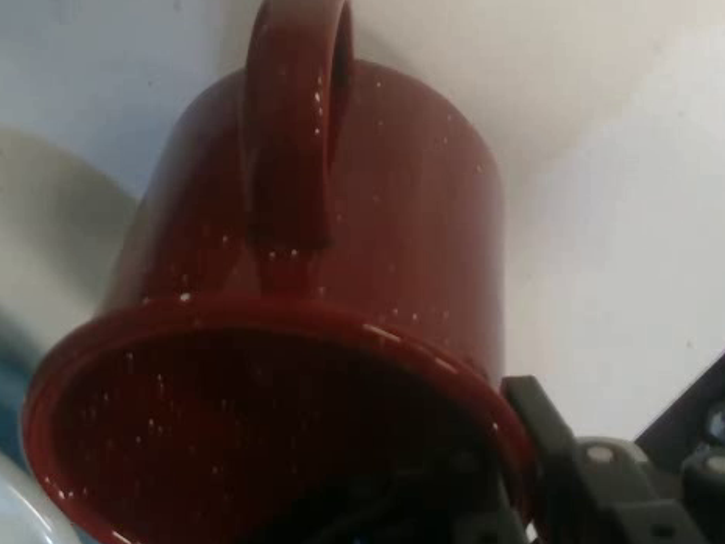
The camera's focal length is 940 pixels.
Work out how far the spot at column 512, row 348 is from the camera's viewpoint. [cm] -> 29.4 cm
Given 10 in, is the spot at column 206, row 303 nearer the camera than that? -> yes
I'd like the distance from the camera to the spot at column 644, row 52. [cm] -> 25.3 cm
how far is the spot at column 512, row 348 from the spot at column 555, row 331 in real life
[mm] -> 14 mm
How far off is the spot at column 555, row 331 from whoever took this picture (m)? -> 0.290 m
